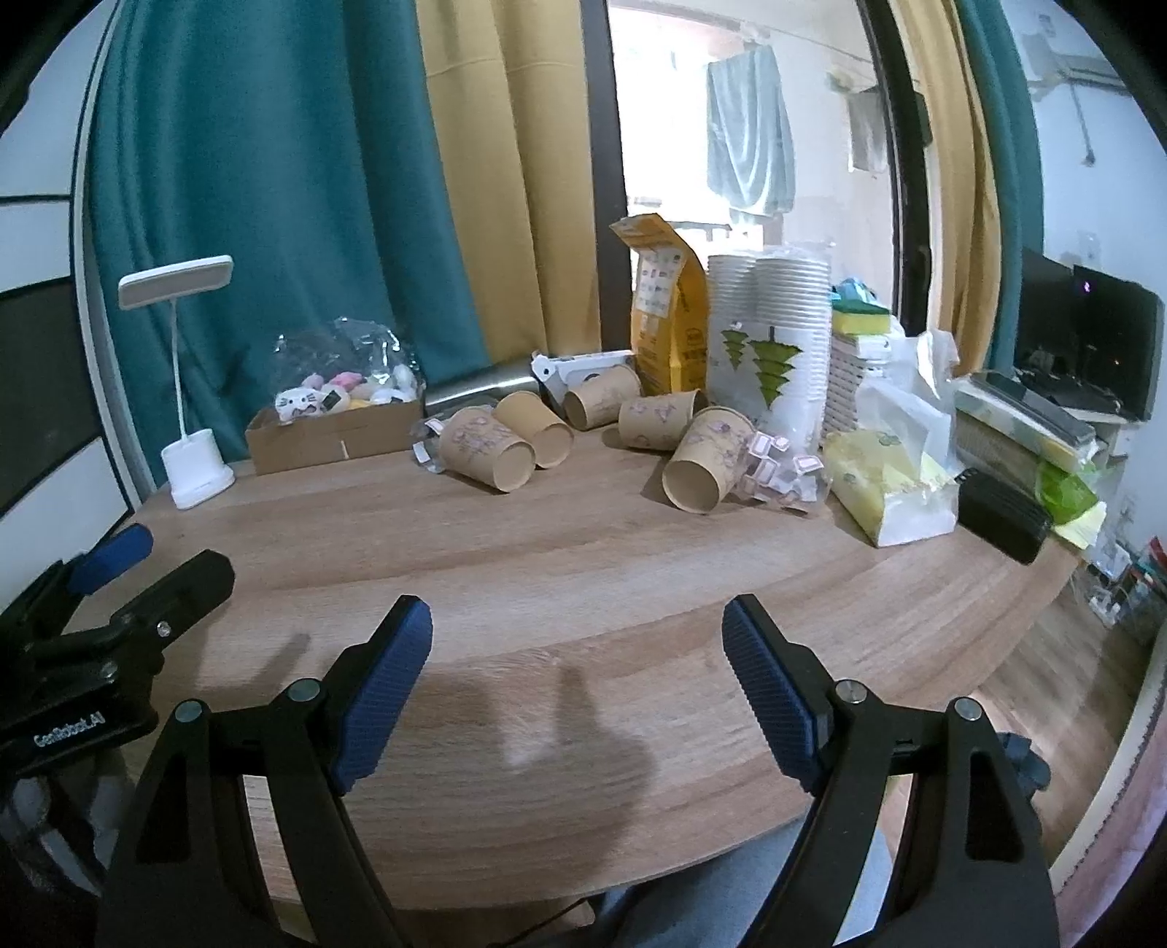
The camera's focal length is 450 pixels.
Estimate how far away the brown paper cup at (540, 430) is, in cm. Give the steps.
Real size ≈ 9.4 cm
Endpoints: (509, 395), (564, 458)
Size in pixels = √((564 - 509)² + (458 - 395)²) = 84 px
Distance from the camera = focal length × real size / size in pixels = 450 × 9.4 / 84 = 50.4 cm
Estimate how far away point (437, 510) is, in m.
0.406
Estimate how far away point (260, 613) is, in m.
0.274
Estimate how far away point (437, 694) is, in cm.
22.2
